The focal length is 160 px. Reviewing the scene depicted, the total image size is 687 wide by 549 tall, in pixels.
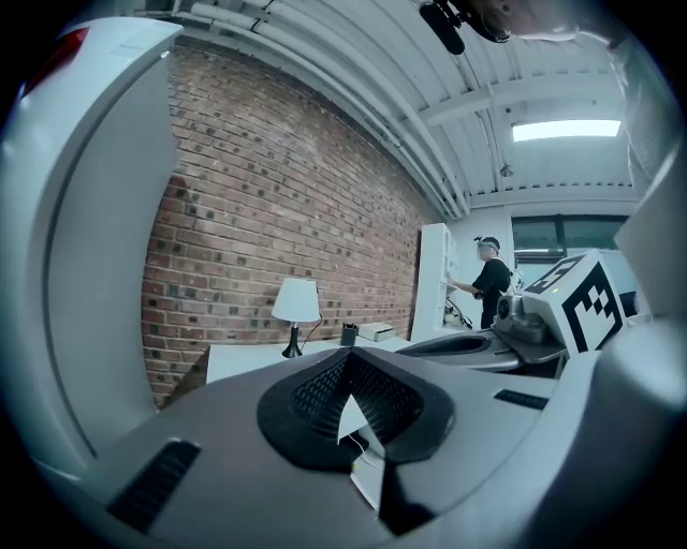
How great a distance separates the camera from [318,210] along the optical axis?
0.947 meters

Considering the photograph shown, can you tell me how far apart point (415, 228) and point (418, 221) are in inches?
5.42

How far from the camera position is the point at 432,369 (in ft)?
0.240

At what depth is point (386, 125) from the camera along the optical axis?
1.147m

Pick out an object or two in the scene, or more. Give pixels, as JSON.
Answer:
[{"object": "person", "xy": [491, 280]}]

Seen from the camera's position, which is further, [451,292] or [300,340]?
[451,292]

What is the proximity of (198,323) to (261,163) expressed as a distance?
83.3 centimetres

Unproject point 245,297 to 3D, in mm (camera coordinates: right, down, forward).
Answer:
(-472, 130, 693)

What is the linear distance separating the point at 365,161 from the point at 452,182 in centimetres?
129.5

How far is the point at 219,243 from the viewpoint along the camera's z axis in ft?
2.009

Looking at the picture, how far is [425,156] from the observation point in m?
1.391

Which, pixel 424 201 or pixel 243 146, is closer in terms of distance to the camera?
pixel 243 146

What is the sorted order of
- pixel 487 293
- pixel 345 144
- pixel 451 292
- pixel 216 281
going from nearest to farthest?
pixel 216 281 < pixel 345 144 < pixel 487 293 < pixel 451 292

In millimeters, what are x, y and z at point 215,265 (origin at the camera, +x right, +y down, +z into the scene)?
(-570, -22, 603)

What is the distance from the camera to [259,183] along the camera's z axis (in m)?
0.708

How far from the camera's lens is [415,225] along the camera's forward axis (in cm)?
183.0

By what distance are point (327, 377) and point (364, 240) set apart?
1.188m

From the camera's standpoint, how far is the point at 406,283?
167.5cm
